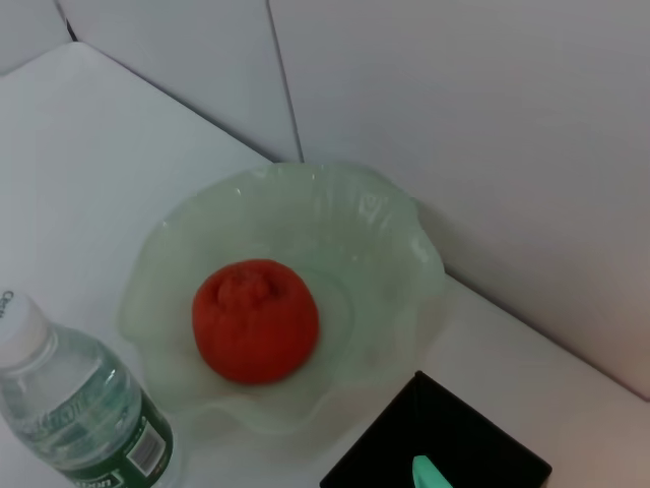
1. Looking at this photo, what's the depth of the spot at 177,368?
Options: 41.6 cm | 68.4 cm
41.6 cm
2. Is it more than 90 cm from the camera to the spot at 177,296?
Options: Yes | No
No
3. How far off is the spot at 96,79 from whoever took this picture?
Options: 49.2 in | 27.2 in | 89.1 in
27.2 in
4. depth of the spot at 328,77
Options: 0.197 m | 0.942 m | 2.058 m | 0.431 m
0.431 m
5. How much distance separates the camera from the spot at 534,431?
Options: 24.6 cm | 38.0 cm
38.0 cm
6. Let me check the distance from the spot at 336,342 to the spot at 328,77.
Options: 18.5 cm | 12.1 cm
18.5 cm
